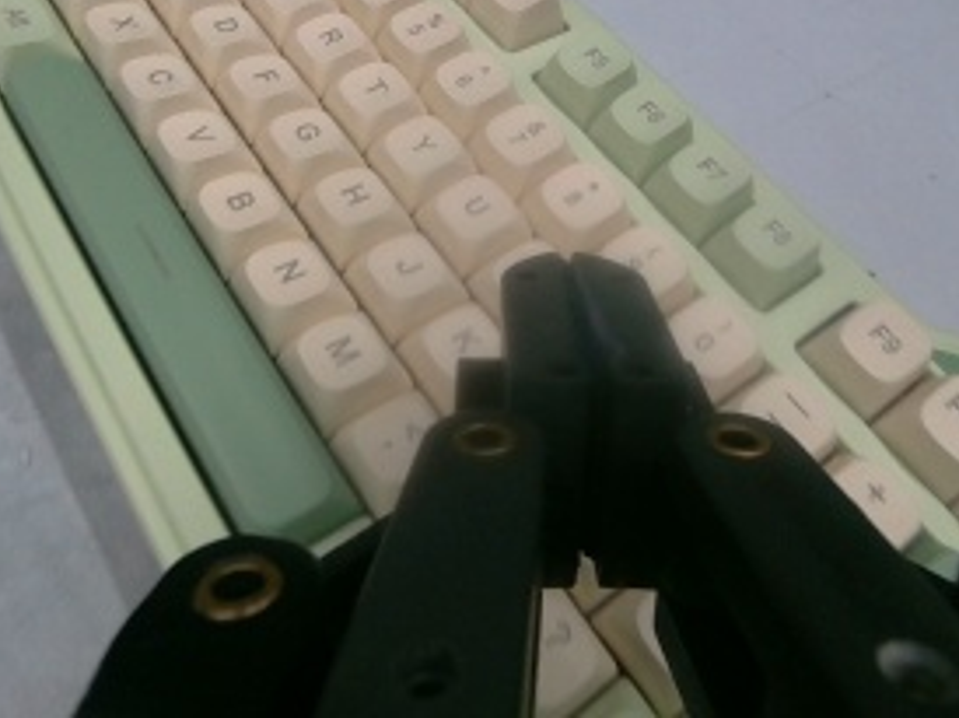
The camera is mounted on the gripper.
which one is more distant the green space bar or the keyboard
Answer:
the keyboard
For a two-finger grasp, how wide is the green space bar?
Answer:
1.8 cm
